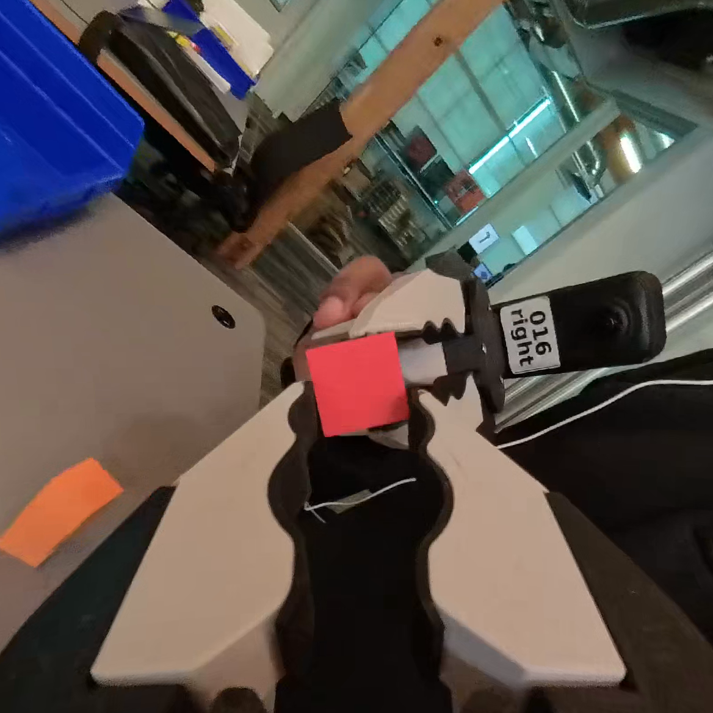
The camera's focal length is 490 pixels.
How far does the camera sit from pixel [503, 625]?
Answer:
Approximately 6.3 centimetres.
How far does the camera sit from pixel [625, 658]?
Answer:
Approximately 5.8 centimetres.
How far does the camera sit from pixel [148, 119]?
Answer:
Approximately 191.6 centimetres.
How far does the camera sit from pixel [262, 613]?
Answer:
Approximately 6.6 centimetres.
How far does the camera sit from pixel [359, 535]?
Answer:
Approximately 33.4 centimetres.
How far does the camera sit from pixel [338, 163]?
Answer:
Approximately 283.6 centimetres.
